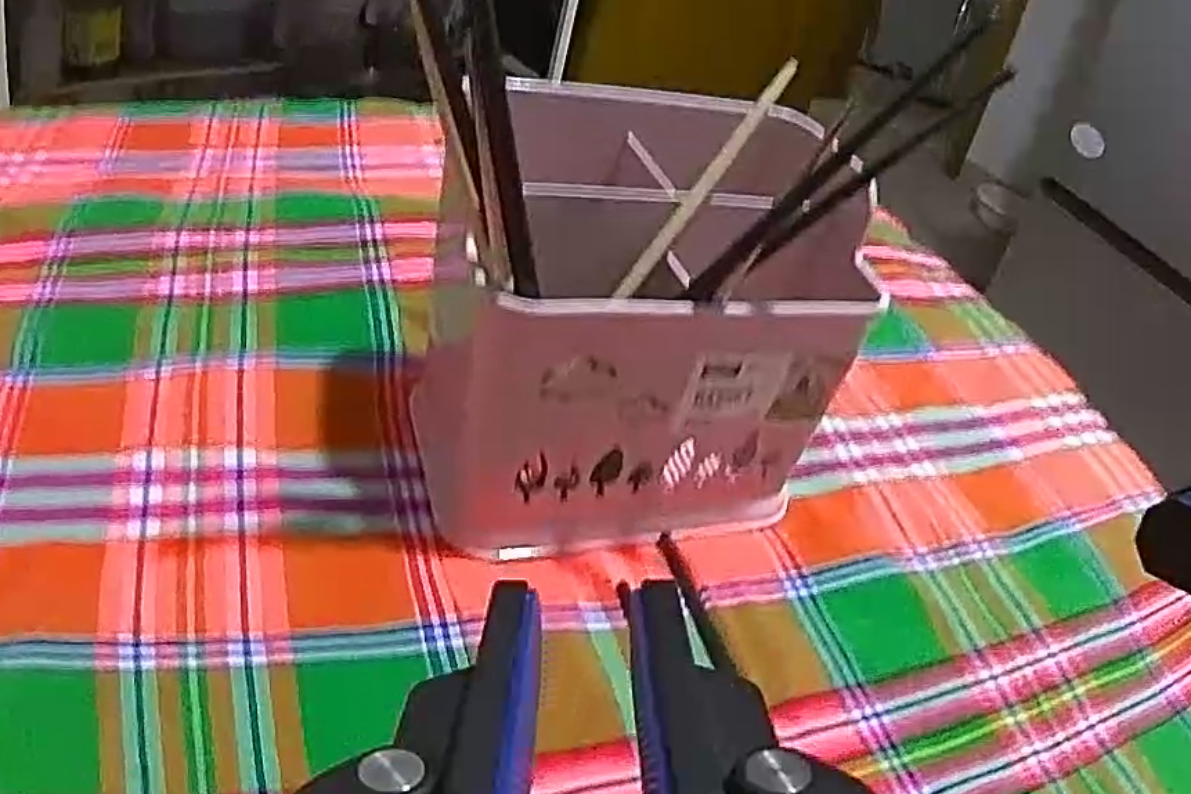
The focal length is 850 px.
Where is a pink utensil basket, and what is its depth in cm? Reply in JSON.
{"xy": [576, 414], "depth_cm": 27.6}
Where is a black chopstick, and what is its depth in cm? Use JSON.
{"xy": [483, 46], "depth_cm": 20.0}
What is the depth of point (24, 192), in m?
0.414
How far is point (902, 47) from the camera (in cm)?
360.9
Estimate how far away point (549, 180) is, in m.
0.315
